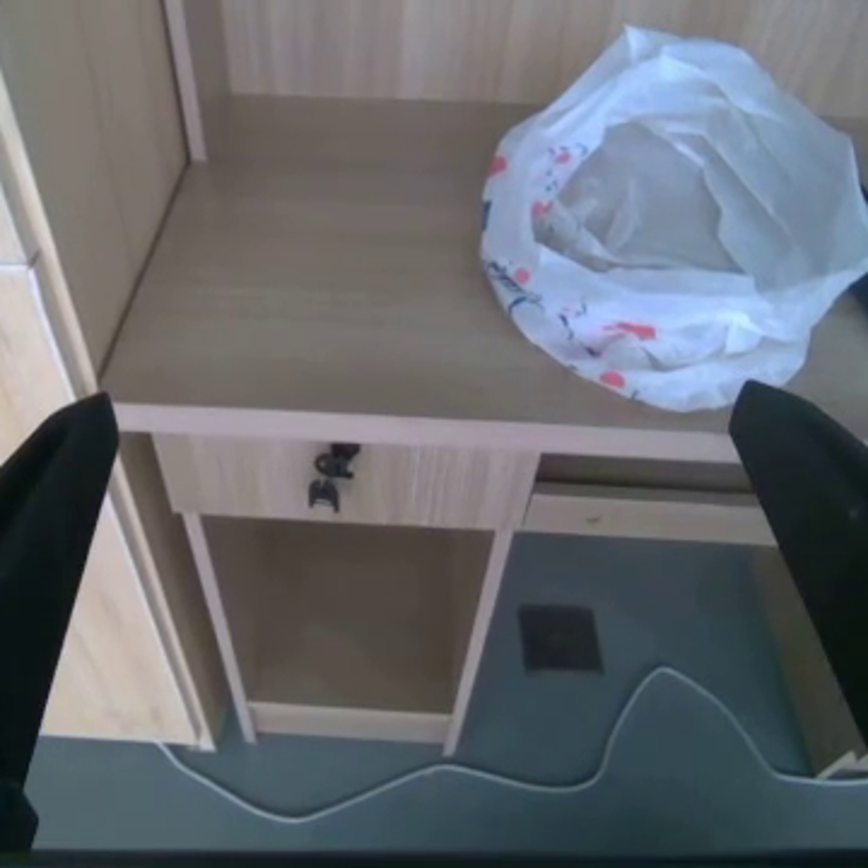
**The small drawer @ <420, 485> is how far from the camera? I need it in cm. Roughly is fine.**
The camera is 62 cm from the small drawer @ <420, 485>.

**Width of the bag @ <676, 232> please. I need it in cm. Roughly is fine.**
roughly 26 cm

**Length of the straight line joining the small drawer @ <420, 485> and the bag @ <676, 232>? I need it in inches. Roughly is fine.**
It comes to 12 in.

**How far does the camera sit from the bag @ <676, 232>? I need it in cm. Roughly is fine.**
Maybe 67 cm.

